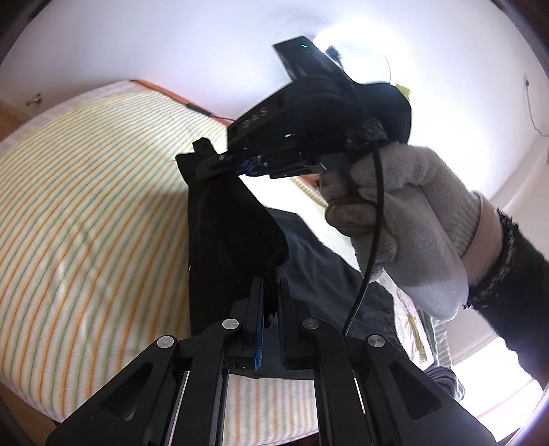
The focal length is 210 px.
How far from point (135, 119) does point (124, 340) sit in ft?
0.998

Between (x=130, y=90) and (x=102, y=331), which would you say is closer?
(x=102, y=331)

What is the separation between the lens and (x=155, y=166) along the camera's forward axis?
0.225 m

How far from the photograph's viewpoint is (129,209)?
167 mm

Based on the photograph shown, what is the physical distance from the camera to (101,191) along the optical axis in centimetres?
15.2

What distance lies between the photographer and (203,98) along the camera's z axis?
1.528ft

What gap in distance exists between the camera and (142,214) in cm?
17.9

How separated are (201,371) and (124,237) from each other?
15.4 centimetres

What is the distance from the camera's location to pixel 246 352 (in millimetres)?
61

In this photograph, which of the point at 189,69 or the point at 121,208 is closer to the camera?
the point at 121,208

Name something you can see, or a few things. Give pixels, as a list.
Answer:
- black pants (233, 247)
- patterned cloth (412, 326)
- striped bed (86, 206)

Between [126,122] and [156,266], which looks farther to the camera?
[126,122]

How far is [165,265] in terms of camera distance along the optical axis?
0.554 feet

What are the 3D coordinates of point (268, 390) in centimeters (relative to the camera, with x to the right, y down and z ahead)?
(-0.3, 14.4, 15.3)

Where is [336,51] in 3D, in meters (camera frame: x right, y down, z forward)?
(0.155, -0.430, 0.366)

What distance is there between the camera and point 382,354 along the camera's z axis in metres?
0.050

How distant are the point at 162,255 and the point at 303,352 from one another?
15.6 centimetres

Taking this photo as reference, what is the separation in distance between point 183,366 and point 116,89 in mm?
471
